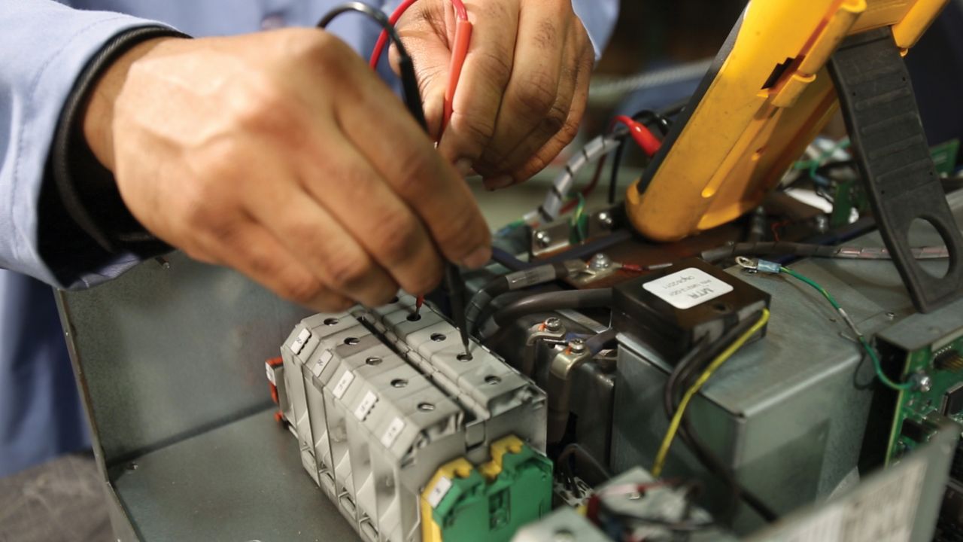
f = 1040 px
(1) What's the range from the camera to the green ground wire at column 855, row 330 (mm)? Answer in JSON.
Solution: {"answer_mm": 467}
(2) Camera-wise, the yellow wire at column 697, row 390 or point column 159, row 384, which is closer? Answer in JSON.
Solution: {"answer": "yellow wire at column 697, row 390"}
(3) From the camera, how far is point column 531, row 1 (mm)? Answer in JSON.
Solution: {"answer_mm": 587}
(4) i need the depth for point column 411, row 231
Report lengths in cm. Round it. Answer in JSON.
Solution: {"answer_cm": 40}
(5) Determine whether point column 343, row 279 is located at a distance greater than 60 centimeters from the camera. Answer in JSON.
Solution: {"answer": false}
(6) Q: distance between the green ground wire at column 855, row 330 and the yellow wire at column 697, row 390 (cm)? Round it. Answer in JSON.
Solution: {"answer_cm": 9}
